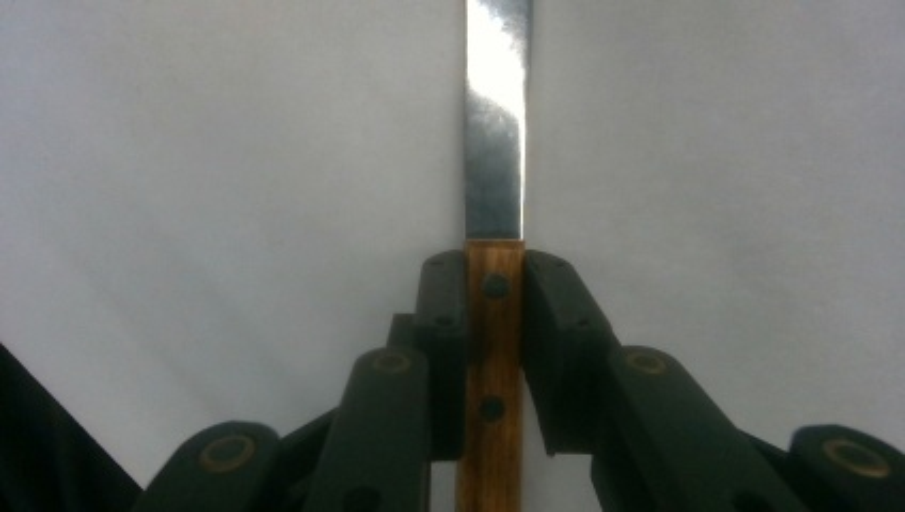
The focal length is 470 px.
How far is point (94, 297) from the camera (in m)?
0.112
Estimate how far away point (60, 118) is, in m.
0.108
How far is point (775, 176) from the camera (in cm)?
10.9
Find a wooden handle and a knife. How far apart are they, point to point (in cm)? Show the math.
Wooden handle: at (487, 485), depth ≈ 8.7 cm
Knife: at (498, 112), depth ≈ 10.6 cm
Gap in the image plane ≈ 7.6 cm
Depth gap = 10.6 - 8.7 = 1.9 cm
Straight-line distance = sqrt(gap in the image plane^2 + depth gap^2) = sqrt(7.6^2 + 1.9^2) = 7.8 cm
